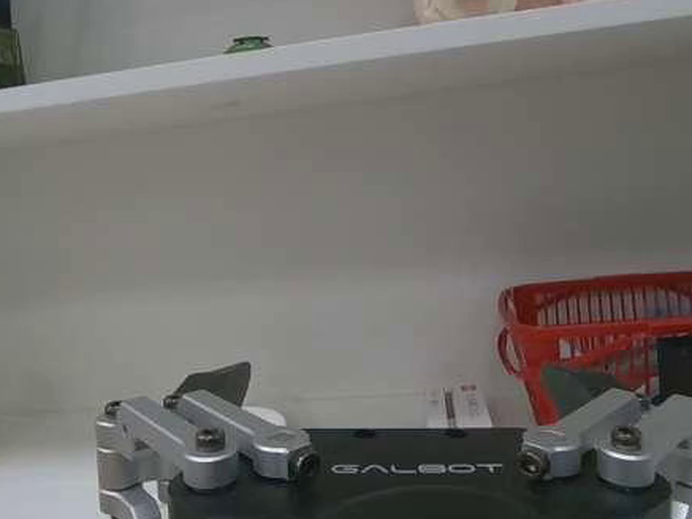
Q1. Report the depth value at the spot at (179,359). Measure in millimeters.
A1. The spot at (179,359) sits about 743 millimeters away.

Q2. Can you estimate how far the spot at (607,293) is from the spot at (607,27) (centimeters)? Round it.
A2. About 32 centimeters apart.

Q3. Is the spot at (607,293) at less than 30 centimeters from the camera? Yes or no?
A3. no

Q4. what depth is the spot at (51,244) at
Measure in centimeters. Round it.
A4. Looks like 75 centimeters.

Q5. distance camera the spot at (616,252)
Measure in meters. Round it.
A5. Estimated at 0.63 meters.

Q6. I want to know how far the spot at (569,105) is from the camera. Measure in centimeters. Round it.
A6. About 62 centimeters from the camera.

